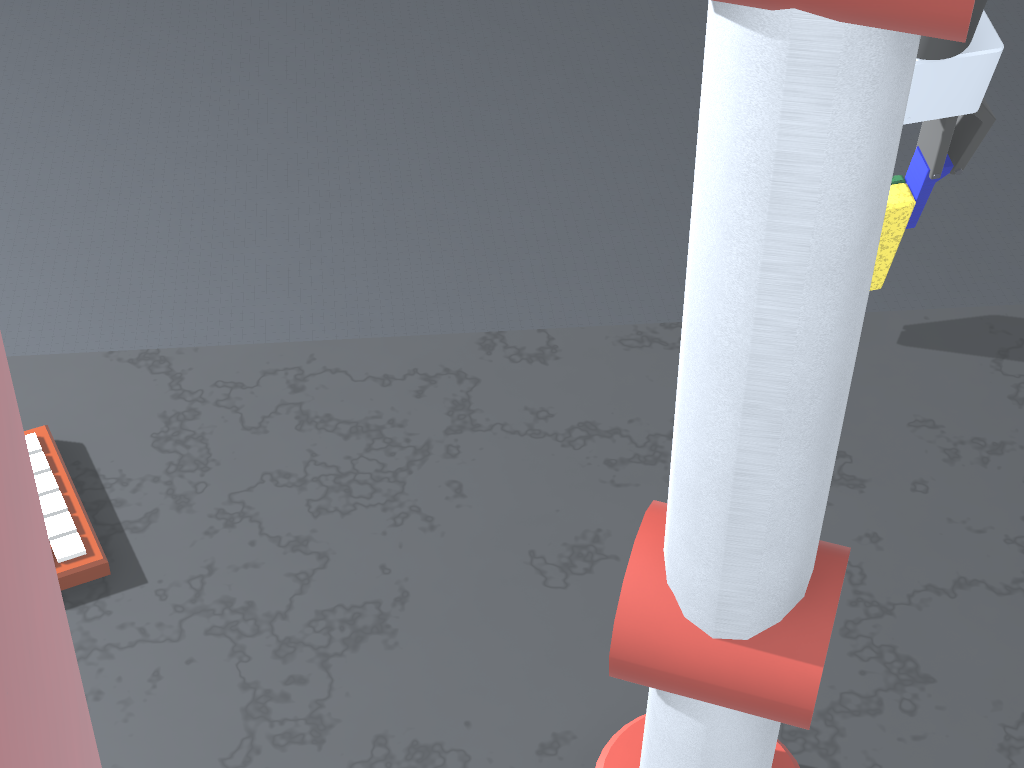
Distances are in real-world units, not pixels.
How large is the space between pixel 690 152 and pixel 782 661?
86.04 inches

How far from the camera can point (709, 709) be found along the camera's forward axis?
0.679 metres

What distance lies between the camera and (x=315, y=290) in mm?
2425

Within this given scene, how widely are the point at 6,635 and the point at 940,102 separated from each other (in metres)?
0.660

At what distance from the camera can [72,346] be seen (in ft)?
7.570

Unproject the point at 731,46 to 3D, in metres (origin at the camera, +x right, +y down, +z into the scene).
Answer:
(0.062, -0.095, 0.448)

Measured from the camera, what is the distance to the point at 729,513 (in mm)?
585

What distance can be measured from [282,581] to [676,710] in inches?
11.64

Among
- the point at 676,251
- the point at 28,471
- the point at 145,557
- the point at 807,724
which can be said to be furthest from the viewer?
the point at 676,251

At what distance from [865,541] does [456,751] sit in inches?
11.18

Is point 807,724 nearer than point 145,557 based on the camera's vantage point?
Yes

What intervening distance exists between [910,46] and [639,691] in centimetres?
48.3

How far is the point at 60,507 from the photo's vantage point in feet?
3.028

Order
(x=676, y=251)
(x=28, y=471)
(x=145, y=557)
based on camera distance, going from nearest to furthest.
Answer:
(x=28, y=471) → (x=145, y=557) → (x=676, y=251)

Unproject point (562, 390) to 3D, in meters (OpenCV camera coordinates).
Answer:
(0.033, 0.004, 1.041)

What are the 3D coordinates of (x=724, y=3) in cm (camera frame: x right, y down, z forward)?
(5.9, -10.6, 44.3)

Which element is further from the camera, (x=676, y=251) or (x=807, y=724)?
(x=676, y=251)

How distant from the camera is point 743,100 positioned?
0.455 m

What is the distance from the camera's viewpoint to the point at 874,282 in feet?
3.503

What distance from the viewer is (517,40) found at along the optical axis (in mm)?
3053

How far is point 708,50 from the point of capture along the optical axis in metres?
0.467

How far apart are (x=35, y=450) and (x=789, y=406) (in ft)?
1.866

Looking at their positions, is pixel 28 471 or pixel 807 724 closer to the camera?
pixel 28 471
